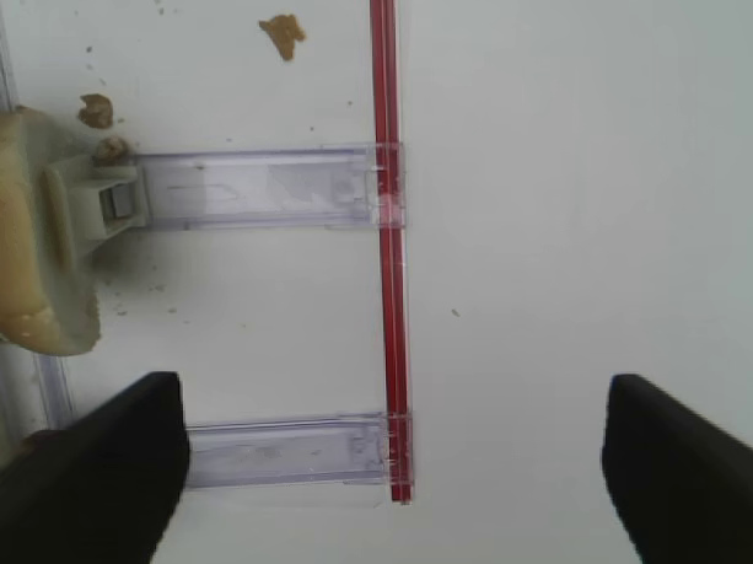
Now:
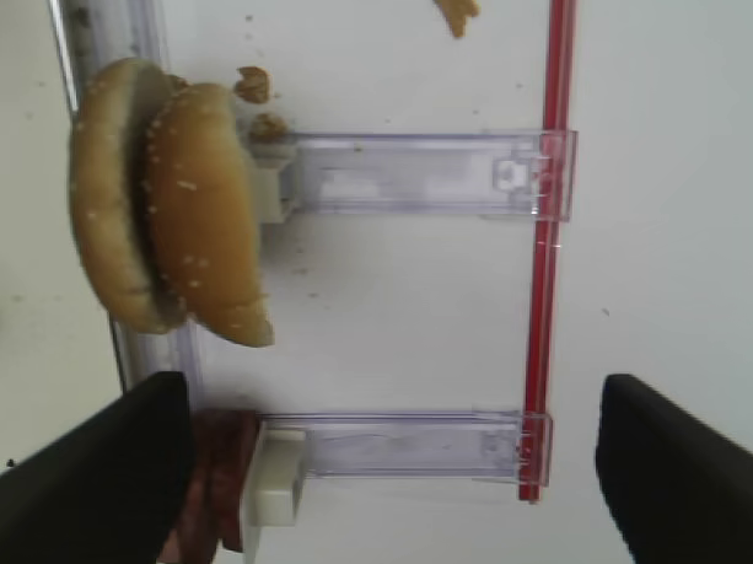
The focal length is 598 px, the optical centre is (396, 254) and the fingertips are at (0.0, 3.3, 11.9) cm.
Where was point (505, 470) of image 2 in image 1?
[374, 471]
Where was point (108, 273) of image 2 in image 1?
out of view
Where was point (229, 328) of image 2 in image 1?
[21, 337]
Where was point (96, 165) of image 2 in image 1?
out of view
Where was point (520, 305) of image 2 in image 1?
[372, 309]
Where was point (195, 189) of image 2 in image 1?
out of view
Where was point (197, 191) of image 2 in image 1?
out of view
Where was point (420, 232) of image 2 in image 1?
[269, 244]
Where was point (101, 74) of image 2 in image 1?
out of view
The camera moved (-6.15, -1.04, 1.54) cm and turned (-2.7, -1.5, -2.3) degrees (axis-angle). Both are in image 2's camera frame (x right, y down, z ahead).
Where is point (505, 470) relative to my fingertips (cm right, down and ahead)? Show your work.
Same point in image 1: (374, 471)
Lens distortion: small
With the camera's turn undone = (374, 471) rotated by (2.7, 1.5, 2.3) degrees = (382, 439)
Parallax in x = 382 - 505 = -123 px
Pixels from centre = 382 - 396 = -14 px
Depth = (focal length * move right - pixels from centre * move ahead) / parallax = (598 * (-6.15) - (-14) * 1.54) / (-123) = (-3677.7 - (-21.56)) / (-123) = -3656.14 / (-123) = 29.7 cm
Right of the camera = (x - centre x) * depth / focal length = (505 - 396) * 29.7 / 598 = 5.4 cm
Down from the camera = (y - centre y) * depth / focal length = (470 - 254) * 29.7 / 598 = 10.7 cm
Offset = (right, down, depth) - fingertips = (5.4, 10.7, 29.7) - (0.0, 3.3, 11.9) = (5.4, 7.4, 17.8) cm
Would closing now pinch that exact spot? no
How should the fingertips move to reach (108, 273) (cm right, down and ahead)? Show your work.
Same point in image 1: out of view, so can't triangulate
Depth by eye ~ 16.9 cm
Right of the camera = (x - centre x) * depth / focal length = (108 - 396) * 16.9 / 598 = -8.1 cm
Down from the camera = (y - centre y) * depth / focal length = (273 - 254) * 16.9 / 598 = 0.5 cm
Offset = (right, down, depth) - fingertips = (-8.1, 0.5, 16.9) - (0.0, 3.3, 11.9) = (-8.1, -2.8, 5.0) cm
Would closing now pinch that exact spot? no
